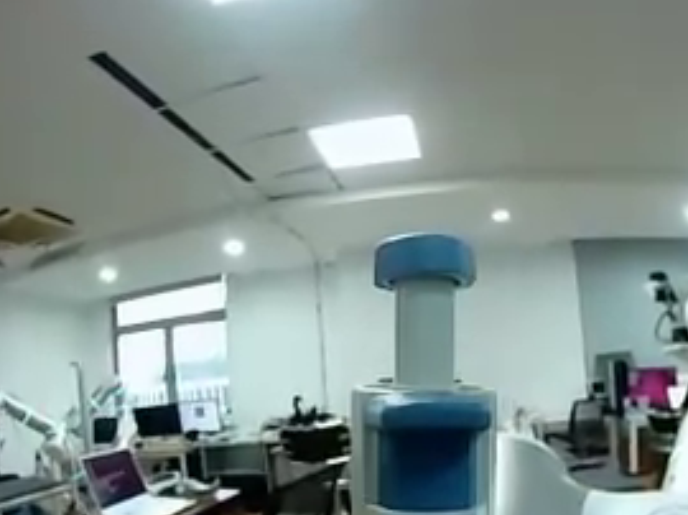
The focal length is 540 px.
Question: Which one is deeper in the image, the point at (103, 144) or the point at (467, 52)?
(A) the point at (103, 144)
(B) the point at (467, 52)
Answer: (A)

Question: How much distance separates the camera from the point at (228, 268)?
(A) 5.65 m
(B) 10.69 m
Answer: (A)

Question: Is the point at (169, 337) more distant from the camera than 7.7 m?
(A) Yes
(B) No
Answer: (B)

